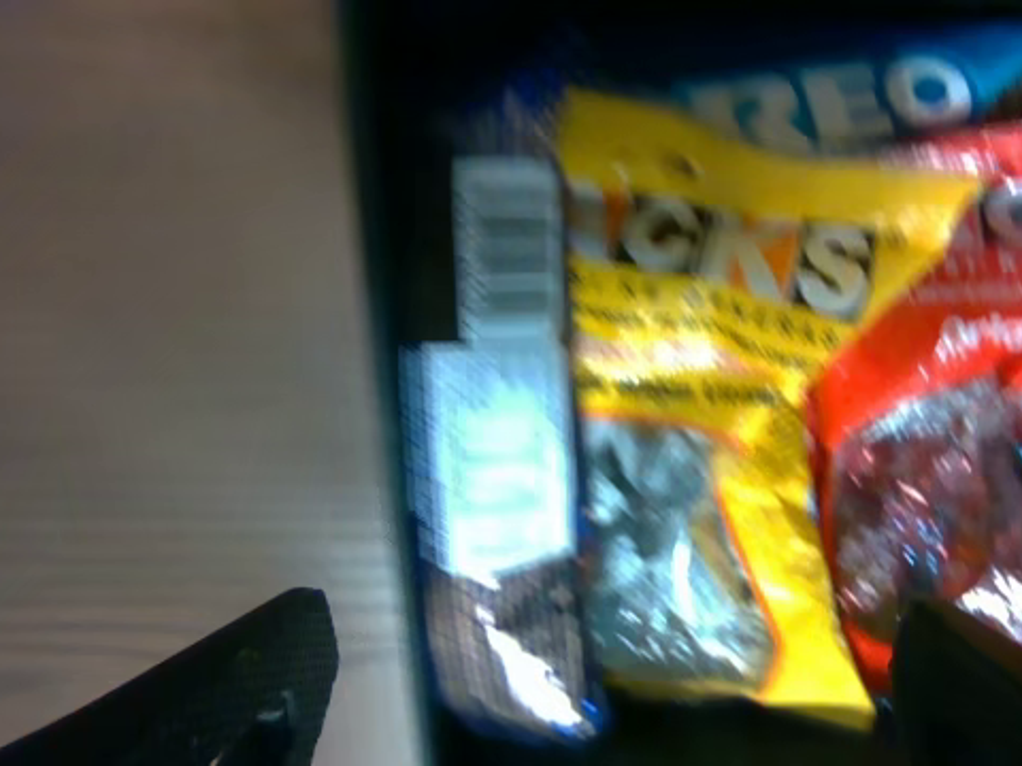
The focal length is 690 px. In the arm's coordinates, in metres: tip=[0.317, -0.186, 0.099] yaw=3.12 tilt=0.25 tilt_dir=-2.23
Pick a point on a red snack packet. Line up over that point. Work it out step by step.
Red snack packet: at (1020, 503)
Spot straight below the gripper: (549, 406)
Gap right in the image ≈ 0.102 m
Gap up in the image ≈ -0.007 m
Image right, in the arm's axes = (cos(yaw), sin(yaw)) = (cos(3.12), sin(3.12)) = (-1.000, 0.022)
Image up, in the arm's axes = (-sin(yaw), cos(yaw)) = (-0.022, -1.000)
Move = gap right × image right + gap up × image up = 0.102 × (-1.000, 0.022) + (-0.007) × (-0.022, -1.000) = (-0.102, 0.009) m
Target = tip + move = (0.317, -0.186) + (-0.102, 0.009) = (0.215, -0.177) m
Distance to move = √((-0.102)² + 0.009²) = 0.102 m
Lined up already (within 0.02 m)? 0.102 ≥ 0.02, so no
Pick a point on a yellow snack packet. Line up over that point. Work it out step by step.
Yellow snack packet: at (746, 252)
Spot straight below the gripper: (549, 406)
Gap right in the image ≈ 0.039 m
Gap up in the image ≈ 0.048 m
Image right, in the arm's axes = (cos(yaw), sin(yaw)) = (cos(3.12), sin(3.12)) = (-1.000, 0.022)
Image up, in the arm's axes = (-sin(yaw), cos(yaw)) = (-0.022, -1.000)
Move = gap right × image right + gap up × image up = 0.039 × (-1.000, 0.022) + 0.048 × (-0.022, -1.000) = (-0.040, -0.047) m
Target = tip + move = (0.317, -0.186) + (-0.040, -0.047) = (0.277, -0.233) m
Distance to move = √((-0.040)² + (-0.047)²) = 0.062 m
Lined up already (within 0.02 m)? 0.062 ≥ 0.02, so no
